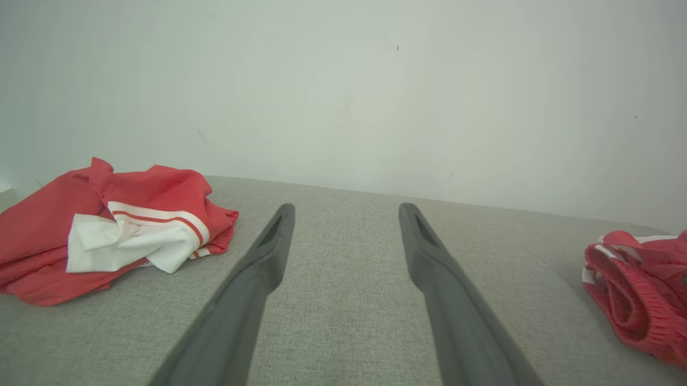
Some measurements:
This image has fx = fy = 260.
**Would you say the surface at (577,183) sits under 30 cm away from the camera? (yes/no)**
no

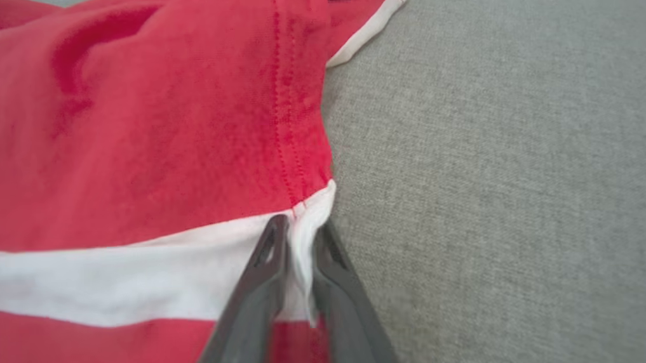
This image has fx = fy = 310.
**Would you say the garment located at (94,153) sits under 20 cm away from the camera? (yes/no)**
yes

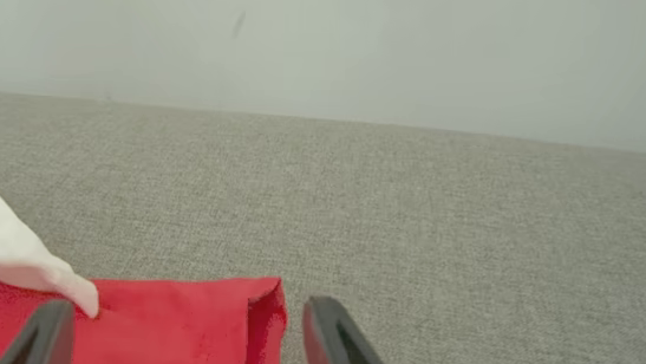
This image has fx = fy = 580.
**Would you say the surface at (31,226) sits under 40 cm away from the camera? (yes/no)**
yes

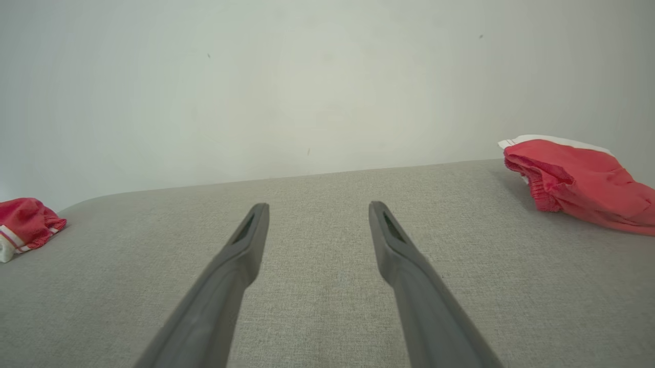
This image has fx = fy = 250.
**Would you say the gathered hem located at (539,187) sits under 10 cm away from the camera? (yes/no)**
no

